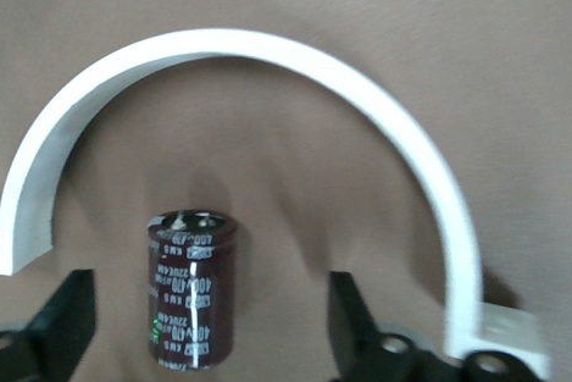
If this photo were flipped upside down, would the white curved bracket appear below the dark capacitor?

Yes.

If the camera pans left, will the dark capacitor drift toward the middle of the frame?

Yes.

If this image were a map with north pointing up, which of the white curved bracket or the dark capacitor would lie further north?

The white curved bracket.

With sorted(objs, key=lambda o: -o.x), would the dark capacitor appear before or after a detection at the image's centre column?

After.

